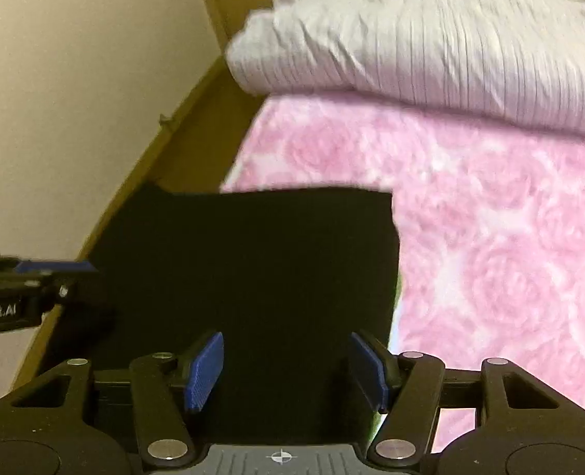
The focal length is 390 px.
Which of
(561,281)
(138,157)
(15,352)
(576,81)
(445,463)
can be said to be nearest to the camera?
(445,463)

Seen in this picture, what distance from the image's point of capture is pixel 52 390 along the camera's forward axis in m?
0.073

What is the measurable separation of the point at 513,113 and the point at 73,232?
1.336m

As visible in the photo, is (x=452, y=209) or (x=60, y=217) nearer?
(x=452, y=209)

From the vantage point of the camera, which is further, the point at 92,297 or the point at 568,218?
the point at 568,218

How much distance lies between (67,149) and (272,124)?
91.0 centimetres

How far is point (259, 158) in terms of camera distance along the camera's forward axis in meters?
0.582

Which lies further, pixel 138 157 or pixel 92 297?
pixel 138 157

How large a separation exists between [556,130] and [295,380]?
1.969 feet

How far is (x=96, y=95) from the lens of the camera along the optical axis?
1.242 meters

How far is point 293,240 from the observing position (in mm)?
244

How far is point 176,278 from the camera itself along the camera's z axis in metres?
0.242

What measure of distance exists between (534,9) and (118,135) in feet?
4.772

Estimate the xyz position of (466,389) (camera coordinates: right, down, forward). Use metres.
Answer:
(0.043, 0.037, 0.082)

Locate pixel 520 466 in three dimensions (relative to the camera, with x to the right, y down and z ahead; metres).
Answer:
(0.038, 0.037, 0.047)

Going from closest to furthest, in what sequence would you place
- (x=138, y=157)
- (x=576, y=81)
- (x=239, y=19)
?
(x=576, y=81), (x=138, y=157), (x=239, y=19)

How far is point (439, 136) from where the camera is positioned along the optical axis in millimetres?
549

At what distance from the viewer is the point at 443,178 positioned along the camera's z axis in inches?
19.31

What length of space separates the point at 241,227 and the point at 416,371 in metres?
0.189

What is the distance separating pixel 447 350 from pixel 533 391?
1.012ft

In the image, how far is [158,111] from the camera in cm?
164.6

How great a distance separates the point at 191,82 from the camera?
188.1cm

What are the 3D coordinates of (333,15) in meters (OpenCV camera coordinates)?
(0.073, -0.388, 0.595)
